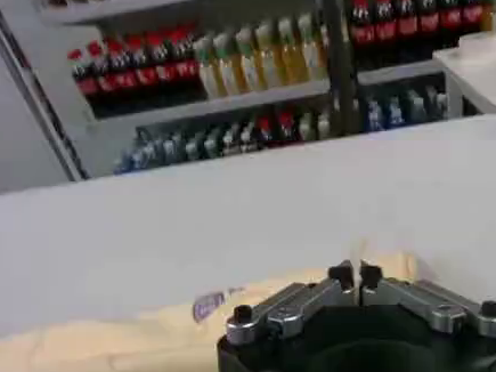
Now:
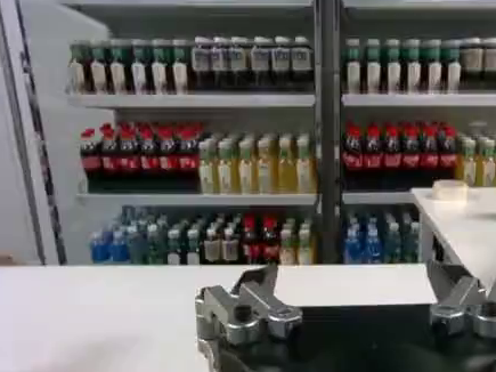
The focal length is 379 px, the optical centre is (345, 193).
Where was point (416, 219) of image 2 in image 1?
[442, 90]
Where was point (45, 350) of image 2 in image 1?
[60, 260]
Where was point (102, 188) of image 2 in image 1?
[108, 113]
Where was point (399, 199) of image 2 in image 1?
[421, 69]
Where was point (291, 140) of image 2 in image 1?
[291, 24]
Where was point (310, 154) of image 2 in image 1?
[315, 36]
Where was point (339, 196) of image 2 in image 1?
[354, 80]
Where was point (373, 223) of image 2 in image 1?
[395, 102]
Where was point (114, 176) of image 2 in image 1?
[116, 97]
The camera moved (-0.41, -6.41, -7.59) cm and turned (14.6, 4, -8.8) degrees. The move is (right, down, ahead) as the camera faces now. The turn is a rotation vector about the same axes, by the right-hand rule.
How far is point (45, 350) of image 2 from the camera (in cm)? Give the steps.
Same point in image 1: (60, 260)
Lens distortion: too large to triangulate
Estimated depth ≈ 44.5 cm
